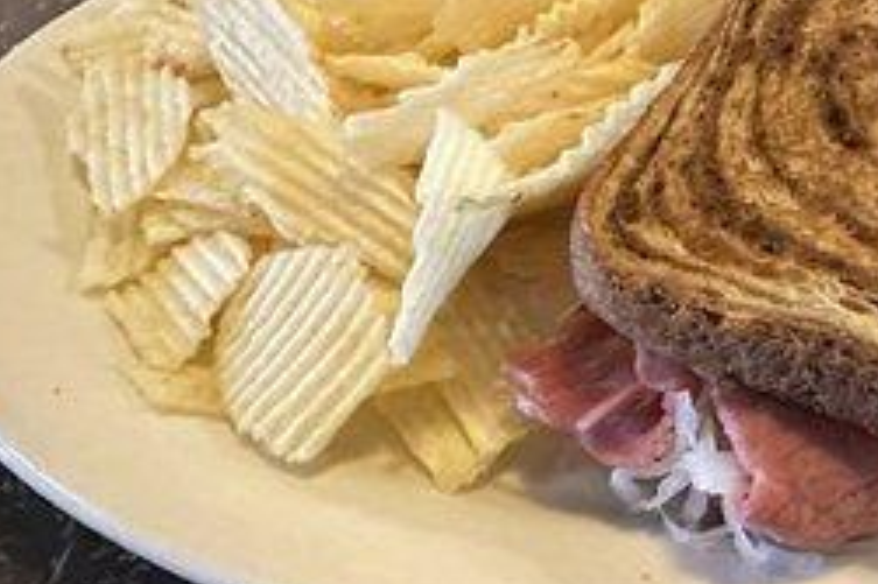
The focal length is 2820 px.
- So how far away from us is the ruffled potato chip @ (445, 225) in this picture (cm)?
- The ruffled potato chip @ (445, 225) is at a depth of 50.9cm.
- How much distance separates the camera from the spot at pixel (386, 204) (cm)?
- The range from the camera to the spot at pixel (386, 204) is 53.9cm.
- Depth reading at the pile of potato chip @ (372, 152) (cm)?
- The depth at the pile of potato chip @ (372, 152) is 54.1cm.
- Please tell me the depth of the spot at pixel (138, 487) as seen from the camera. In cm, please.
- The depth at the spot at pixel (138, 487) is 50.0cm.
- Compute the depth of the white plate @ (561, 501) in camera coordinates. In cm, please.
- By my estimate, the white plate @ (561, 501) is 52.6cm from the camera.
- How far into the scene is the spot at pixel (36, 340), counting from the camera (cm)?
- The depth of the spot at pixel (36, 340) is 52.7cm.
